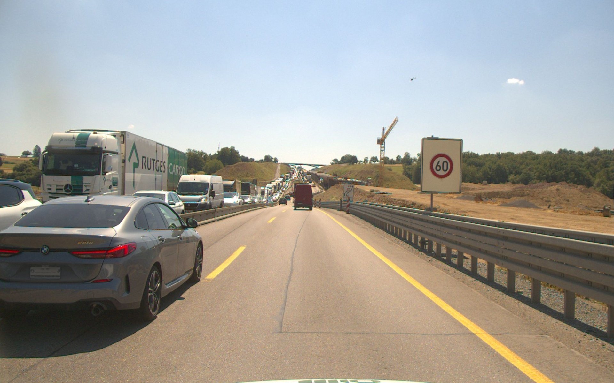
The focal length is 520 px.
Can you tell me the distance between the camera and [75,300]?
4468mm

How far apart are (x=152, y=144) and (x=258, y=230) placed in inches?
414

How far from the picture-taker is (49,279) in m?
4.33

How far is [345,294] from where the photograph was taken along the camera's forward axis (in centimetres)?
778

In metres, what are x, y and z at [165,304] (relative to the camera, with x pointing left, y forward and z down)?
(2.00, 7.01, 1.51)

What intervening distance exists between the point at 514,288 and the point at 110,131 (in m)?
20.1

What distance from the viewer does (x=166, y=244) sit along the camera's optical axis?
641 centimetres

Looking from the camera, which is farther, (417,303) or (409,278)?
(409,278)

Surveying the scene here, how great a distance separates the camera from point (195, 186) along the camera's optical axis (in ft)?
101

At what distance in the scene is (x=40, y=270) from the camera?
14.4ft

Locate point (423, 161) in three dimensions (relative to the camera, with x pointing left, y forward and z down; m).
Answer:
(-3.41, 15.76, -0.78)

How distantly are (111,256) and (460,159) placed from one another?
41.9ft

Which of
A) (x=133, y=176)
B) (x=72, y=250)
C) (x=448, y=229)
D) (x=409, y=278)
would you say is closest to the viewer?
(x=72, y=250)

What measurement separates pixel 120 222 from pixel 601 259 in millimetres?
5430

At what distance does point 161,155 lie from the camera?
30.1m

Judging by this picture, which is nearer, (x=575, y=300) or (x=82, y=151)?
(x=575, y=300)

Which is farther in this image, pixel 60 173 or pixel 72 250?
pixel 60 173

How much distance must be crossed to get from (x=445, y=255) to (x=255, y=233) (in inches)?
303

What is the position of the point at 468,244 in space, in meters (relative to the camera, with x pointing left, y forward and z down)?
(-3.33, 10.98, 1.13)

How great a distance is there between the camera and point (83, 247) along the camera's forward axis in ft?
14.8

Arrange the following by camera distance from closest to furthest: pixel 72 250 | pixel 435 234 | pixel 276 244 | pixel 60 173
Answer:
pixel 72 250
pixel 435 234
pixel 276 244
pixel 60 173

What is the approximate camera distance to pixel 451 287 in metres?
8.71

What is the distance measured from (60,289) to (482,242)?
782 cm
